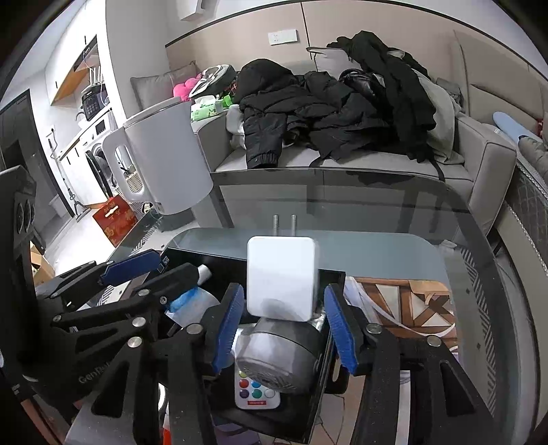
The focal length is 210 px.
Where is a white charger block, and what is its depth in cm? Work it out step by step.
Pixel: (282, 277)
Edges: (246, 278), (318, 279)
Size in pixels = √((318 - 246)² + (279 - 278)²) = 72 px
Physical size ≈ 4.7 cm
Distance from the camera = focal length × physical size / size in pixels = 210 × 4.7 / 72 = 13.7 cm
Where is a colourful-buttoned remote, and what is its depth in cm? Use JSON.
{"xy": [257, 390], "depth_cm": 14.1}
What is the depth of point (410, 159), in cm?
59.7
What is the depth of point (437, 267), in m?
0.251
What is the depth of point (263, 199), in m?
0.415
